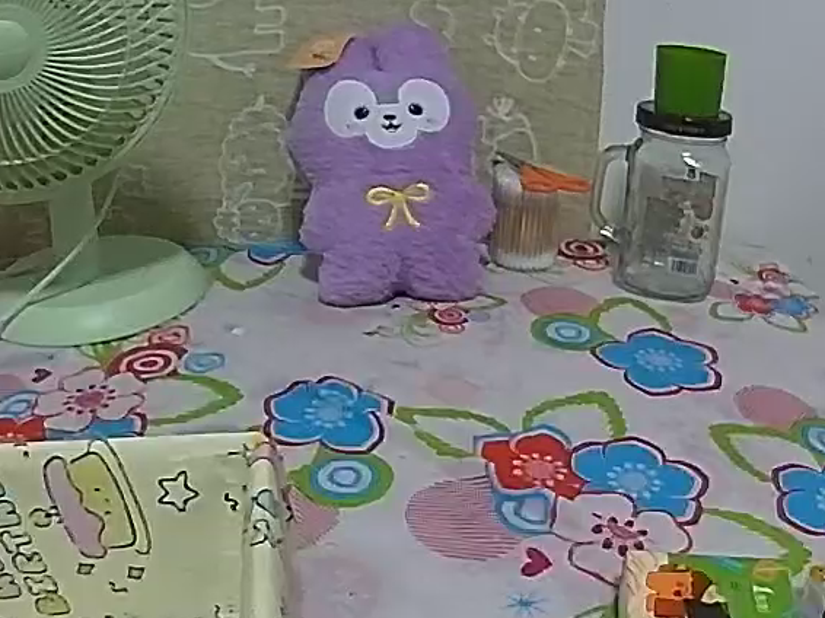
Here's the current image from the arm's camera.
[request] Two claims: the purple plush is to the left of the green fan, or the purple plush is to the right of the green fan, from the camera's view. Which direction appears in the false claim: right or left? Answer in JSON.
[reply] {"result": "left"}
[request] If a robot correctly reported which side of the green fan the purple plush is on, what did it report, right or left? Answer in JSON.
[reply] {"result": "right"}
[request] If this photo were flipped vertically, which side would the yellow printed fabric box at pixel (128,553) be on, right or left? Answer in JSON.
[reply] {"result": "left"}
